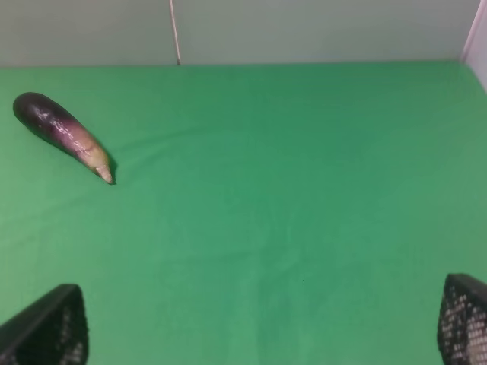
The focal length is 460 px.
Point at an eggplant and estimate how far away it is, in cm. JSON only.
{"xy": [63, 141], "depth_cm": 52.1}
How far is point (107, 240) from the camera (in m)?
0.455
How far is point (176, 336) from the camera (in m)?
0.382
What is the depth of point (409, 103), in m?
0.609
